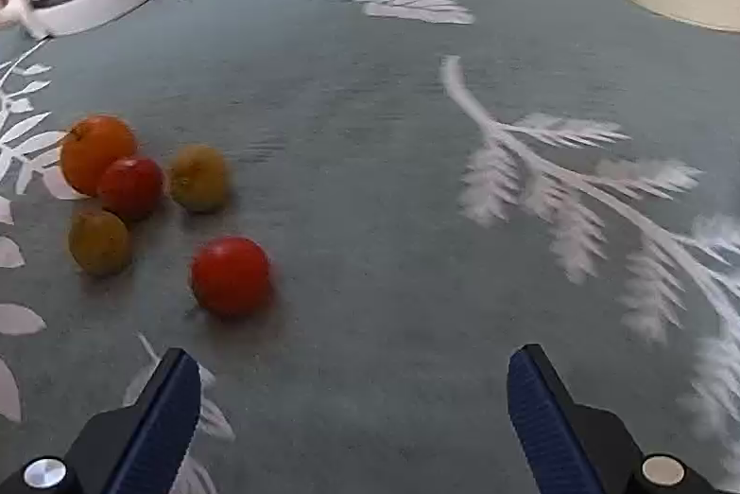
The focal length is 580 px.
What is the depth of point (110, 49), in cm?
38.1
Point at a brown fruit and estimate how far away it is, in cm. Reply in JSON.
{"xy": [198, 172], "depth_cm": 23.2}
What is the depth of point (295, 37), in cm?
33.5
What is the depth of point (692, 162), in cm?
21.2
